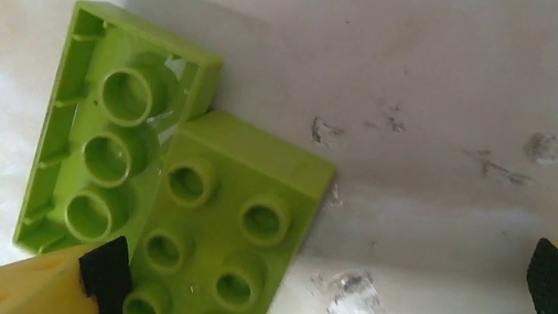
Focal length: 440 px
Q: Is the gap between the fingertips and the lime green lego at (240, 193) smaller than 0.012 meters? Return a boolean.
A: False
